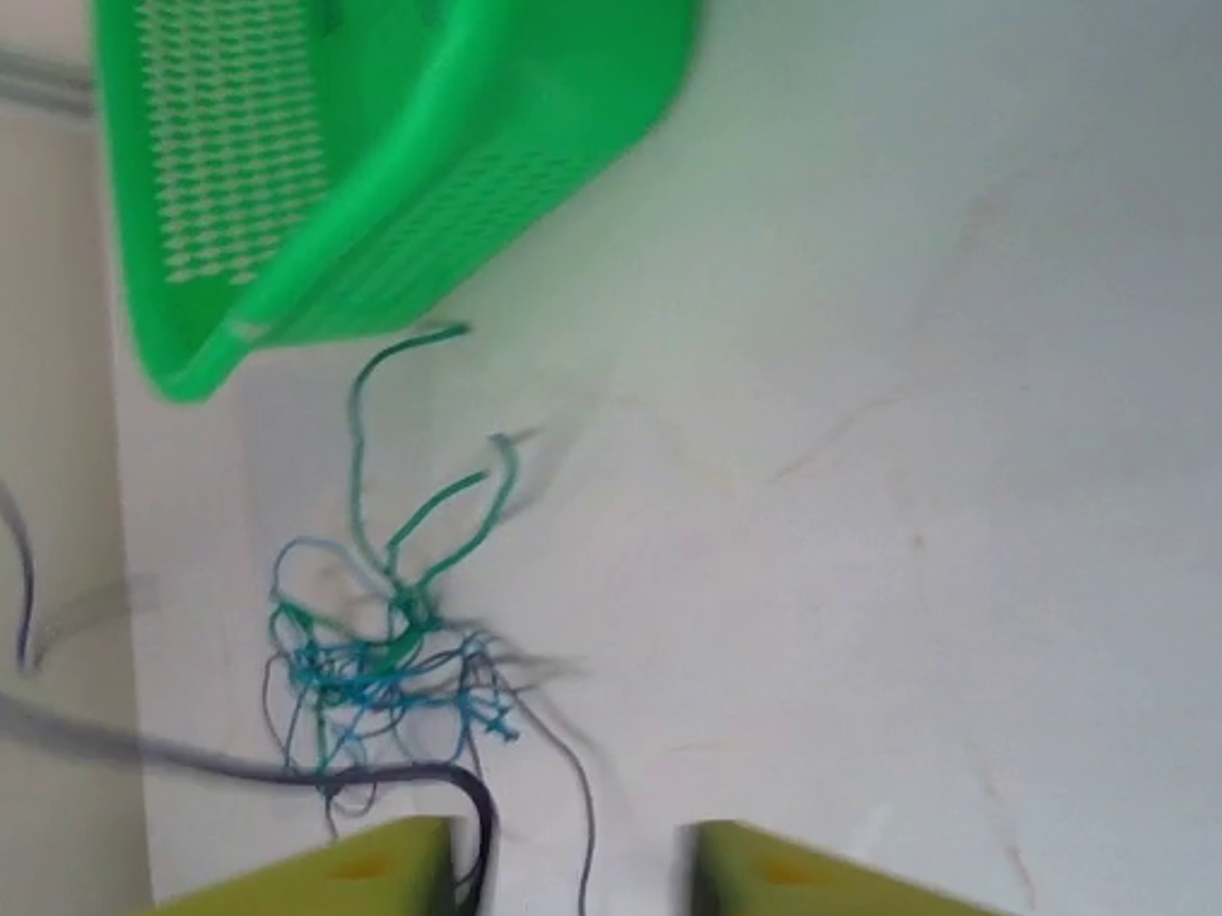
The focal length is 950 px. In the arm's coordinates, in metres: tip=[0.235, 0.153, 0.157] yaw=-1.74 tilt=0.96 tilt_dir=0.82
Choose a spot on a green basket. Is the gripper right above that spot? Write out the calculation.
Green basket: at (343, 121)
Going straight down, the gripper lands at: (1135, 697)
Gap right in the image: about -0.312 m
Gap up in the image: about 0.212 m
Image right, in the arm's axes = (cos(yaw), sin(yaw)) = (cos(-1.74), sin(-1.74)) = (-0.168, -0.986)
Image up, in the arm's axes = (-sin(yaw), cos(yaw)) = (0.986, -0.168)
Move = gap right * image right + gap up * image up = -0.312 * (-0.168, -0.986) + 0.212 * (0.986, -0.168) = (0.261, 0.272) m
Target = tip + move = (0.235, 0.153) + (0.261, 0.272) = (0.496, 0.425) m
Length of the move = sqrt(0.261^2 + 0.272^2) = 0.377 m
Lined up (within 0.02 m)? 0.377 >= 0.02, so no
